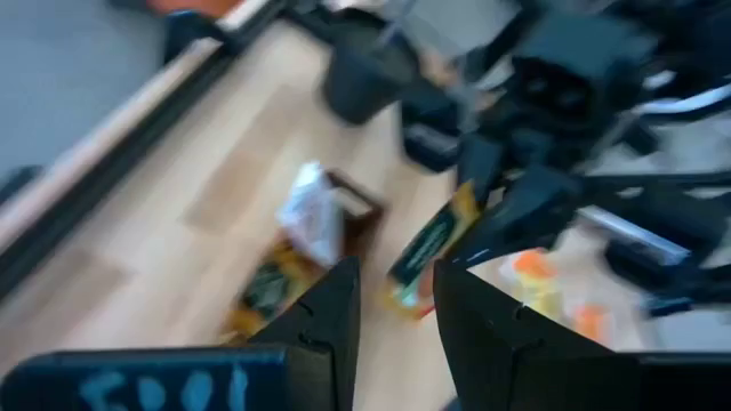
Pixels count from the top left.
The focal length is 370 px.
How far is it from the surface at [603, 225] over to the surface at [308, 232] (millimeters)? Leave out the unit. 194
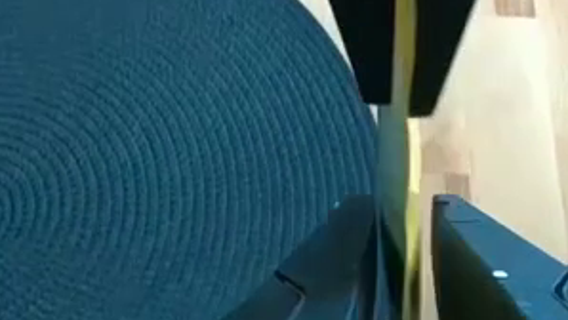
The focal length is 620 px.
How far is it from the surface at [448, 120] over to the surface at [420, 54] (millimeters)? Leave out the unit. 232
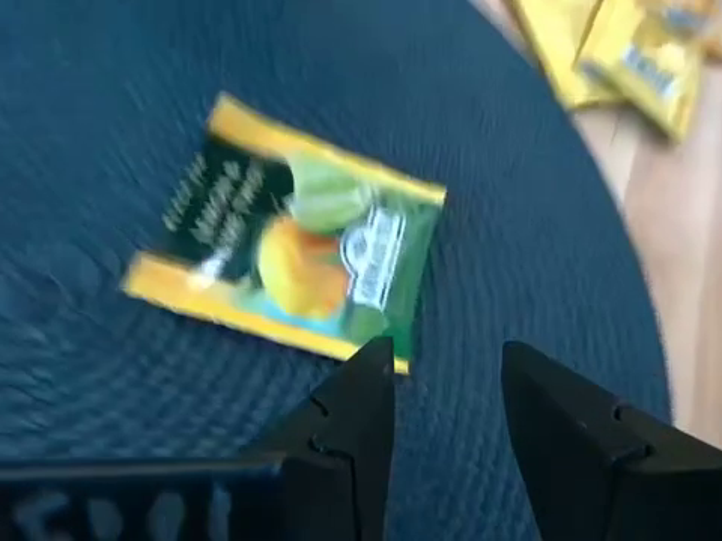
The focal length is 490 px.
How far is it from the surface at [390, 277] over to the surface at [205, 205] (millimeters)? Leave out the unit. 57
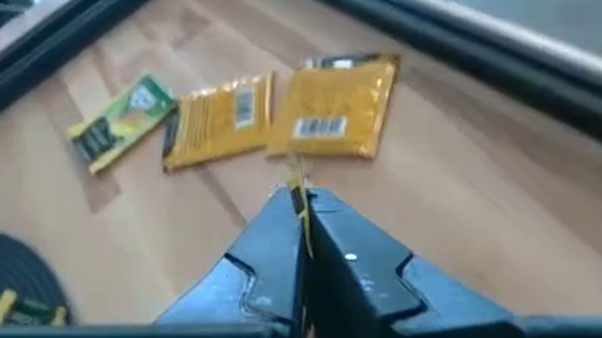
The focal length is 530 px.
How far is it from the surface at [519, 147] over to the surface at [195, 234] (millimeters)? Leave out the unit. 165
